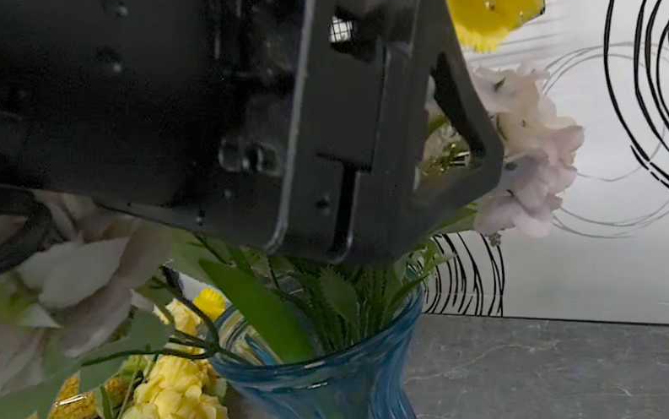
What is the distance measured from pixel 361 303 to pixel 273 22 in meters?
0.134

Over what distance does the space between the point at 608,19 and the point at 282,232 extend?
20.91 inches

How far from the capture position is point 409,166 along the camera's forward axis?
0.135 meters

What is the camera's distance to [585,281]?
61.7cm

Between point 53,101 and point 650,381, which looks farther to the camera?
point 650,381

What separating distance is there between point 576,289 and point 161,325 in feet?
1.771

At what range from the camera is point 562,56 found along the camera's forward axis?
56.8 cm

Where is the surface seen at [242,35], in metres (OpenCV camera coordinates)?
(-0.018, -0.034, 0.131)

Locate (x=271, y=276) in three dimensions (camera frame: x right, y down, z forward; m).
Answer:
(-0.023, 0.026, 0.231)

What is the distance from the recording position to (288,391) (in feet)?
0.740

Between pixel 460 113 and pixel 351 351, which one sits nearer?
pixel 460 113

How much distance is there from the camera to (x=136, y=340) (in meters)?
0.206

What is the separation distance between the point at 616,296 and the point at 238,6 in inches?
23.38

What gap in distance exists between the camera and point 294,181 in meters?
0.115

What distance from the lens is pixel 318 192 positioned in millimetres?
119

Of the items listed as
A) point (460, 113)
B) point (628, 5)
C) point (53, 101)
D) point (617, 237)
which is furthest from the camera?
point (617, 237)

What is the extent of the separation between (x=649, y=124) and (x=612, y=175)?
0.061 m

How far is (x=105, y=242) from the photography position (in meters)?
0.179

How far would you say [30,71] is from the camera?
11.1cm

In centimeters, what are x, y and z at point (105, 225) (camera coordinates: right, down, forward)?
(-6.5, 0.6, 18.2)

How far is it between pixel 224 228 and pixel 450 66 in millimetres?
72

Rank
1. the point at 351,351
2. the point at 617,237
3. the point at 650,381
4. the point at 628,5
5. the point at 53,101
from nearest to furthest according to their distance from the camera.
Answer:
the point at 53,101 < the point at 351,351 < the point at 650,381 < the point at 628,5 < the point at 617,237

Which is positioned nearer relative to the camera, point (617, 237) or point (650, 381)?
point (650, 381)
